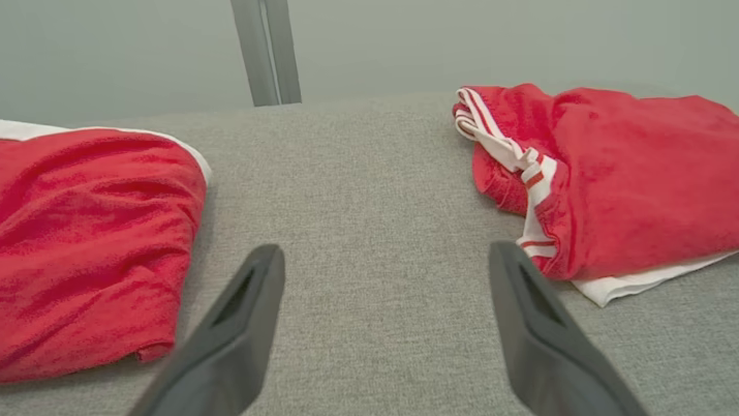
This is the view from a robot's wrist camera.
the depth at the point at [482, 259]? 0.262 m from the camera.
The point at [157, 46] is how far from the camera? Looks like 0.722 m.
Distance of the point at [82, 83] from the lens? Looks like 0.744 m.
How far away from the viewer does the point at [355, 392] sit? I'd estimate 0.204 m.
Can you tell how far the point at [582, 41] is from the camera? 0.747 m or so.
